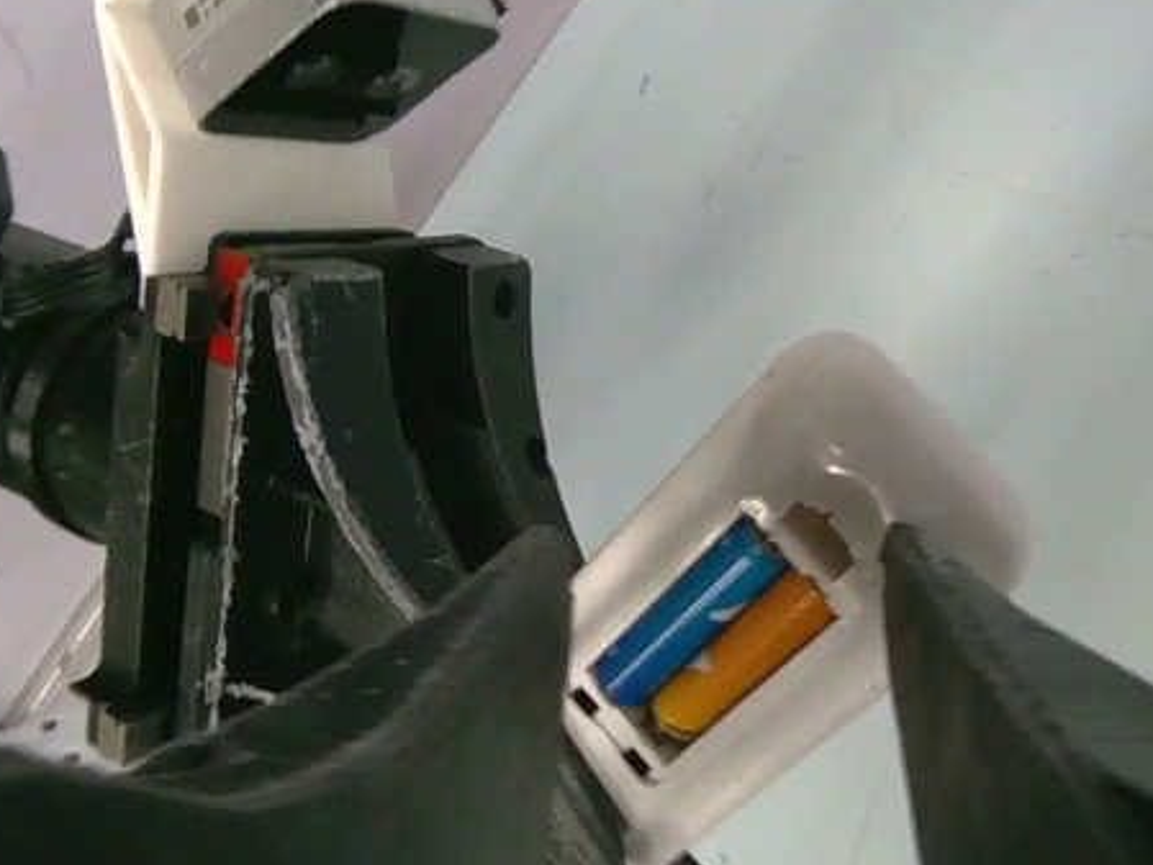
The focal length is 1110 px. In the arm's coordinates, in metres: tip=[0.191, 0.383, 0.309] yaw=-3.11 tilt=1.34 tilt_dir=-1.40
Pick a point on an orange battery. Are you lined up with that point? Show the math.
Orange battery: at (779, 625)
Where the gripper would land if lowered straight down: (794, 584)
Gap right in the picture ≈ -0.005 m
Gap up in the picture ≈ -0.004 m
Picture right, in the arm's axes = (cos(yaw), sin(yaw)) = (cos(-3.11), sin(-3.11)) = (-1.000, -0.032)
Picture up, in the arm's axes = (-sin(yaw), cos(yaw)) = (0.032, -1.000)
Move = gap right × picture right + gap up × picture up = -0.005 × (-1.000, -0.032) + (-0.004) × (0.032, -1.000) = (0.005, 0.004) m
Target = tip + move = (0.191, 0.383) + (0.005, 0.004) = (0.196, 0.387) m
Length of the move = √(0.005² + 0.004²) = 0.006 m
Lined up (within 0.02 m)? 0.006 < 0.02, so yes
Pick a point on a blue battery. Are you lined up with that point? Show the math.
Blue battery: at (740, 565)
Where the gripper would land if lowered straight down: (794, 584)
Gap right in the picture ≈ -0.008 m
Gap up in the picture ≈ 0.003 m
Picture right, in the arm's axes = (cos(yaw), sin(yaw)) = (cos(-3.11), sin(-3.11)) = (-1.000, -0.032)
Picture up, in the arm's axes = (-sin(yaw), cos(yaw)) = (0.032, -1.000)
Move = gap right × picture right + gap up × picture up = -0.008 × (-1.000, -0.032) + 0.003 × (0.032, -1.000) = (0.008, -0.003) m
Target = tip + move = (0.191, 0.383) + (0.008, -0.003) = (0.199, 0.380) m
Length of the move = √(0.008² + (-0.003)²) = 0.009 m
Lined up (within 0.02 m)? 0.009 < 0.02, so yes
